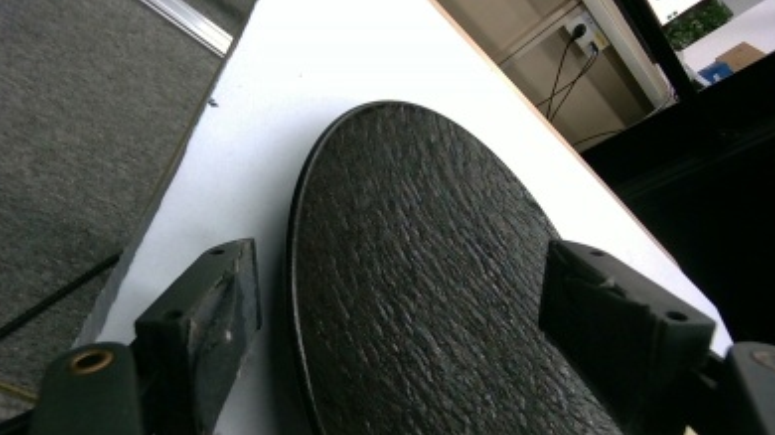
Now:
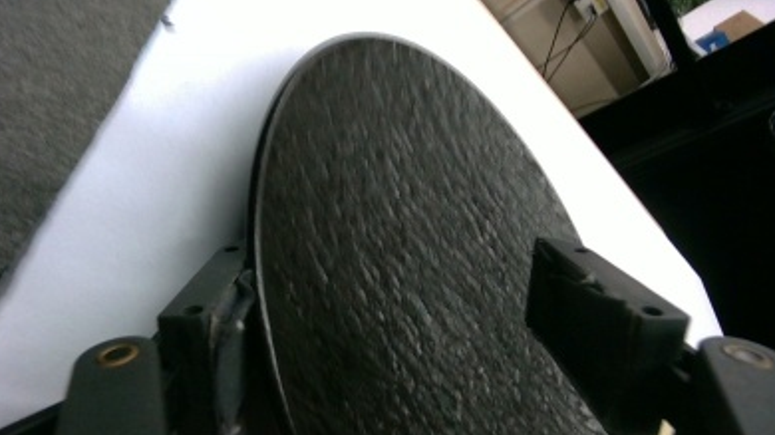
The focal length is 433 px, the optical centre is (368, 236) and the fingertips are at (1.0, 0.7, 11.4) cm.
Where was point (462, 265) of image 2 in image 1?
[468, 300]
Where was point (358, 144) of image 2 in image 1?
[373, 197]
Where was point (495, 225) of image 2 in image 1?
[499, 263]
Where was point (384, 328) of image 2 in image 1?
[398, 358]
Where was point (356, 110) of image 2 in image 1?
[370, 168]
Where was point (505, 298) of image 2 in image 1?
[510, 330]
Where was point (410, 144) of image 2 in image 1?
[418, 193]
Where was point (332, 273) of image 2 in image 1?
[353, 311]
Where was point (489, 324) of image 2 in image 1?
[495, 355]
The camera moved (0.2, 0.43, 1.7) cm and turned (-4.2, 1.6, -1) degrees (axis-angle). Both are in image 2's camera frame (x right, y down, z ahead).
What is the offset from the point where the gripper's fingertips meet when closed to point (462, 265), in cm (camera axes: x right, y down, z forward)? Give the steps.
Match in image 1: (468, 300)
Lens distortion: small
Corrected for the turn = (468, 300) rotated by (4.2, -1.6, 1) degrees = (454, 269)
Disparity in x = 454 - 462 = -8 px, too small to triangulate
Depth ≈ 16.5 cm
Right of the camera = (x - centre x) · depth / focal length = (462 - 368) · 16.5 / 433 = 3.6 cm
Down from the camera = (y - centre y) · depth / focal length = (265 - 236) · 16.5 / 433 = 1.1 cm
Offset = (right, down, depth) - fingertips = (3.6, 1.1, 16.5) - (1.0, 0.7, 11.4) = (2.6, 0.4, 5.1) cm
Is that point where the fingertips would close? no
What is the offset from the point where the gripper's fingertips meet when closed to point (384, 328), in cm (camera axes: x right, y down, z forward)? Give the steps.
Match in image 1: (398, 358)
Lens distortion: small
Corrected for the turn = (398, 358) rotated by (4.2, -1.6, 1) degrees = (384, 325)
Disparity in y = 325 - 328 = -3 px, too small to triangulate
Depth ≈ 10.6 cm
Right of the camera = (x - centre x) · depth / focal length = (384 - 368) · 10.6 / 433 = 0.4 cm
Down from the camera = (y - centre y) · depth / focal length = (328 - 236) · 10.6 / 433 = 2.3 cm
Offset = (right, down, depth) - fingertips = (0.4, 2.3, 10.6) - (1.0, 0.7, 11.4) = (-0.6, 1.6, -0.8) cm
Is that point where the fingertips would close? maybe
